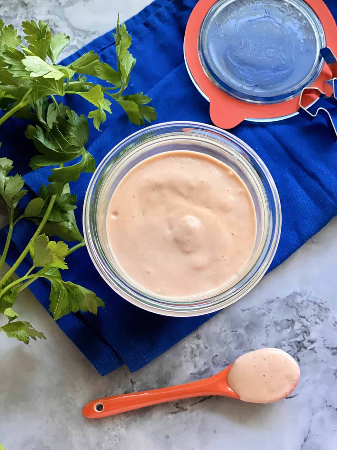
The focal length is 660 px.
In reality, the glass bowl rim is 118 mm wide.
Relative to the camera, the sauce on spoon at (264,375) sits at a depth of 401 mm.
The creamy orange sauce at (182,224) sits 382 mm from the camera.
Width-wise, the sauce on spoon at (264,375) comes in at 33 mm.
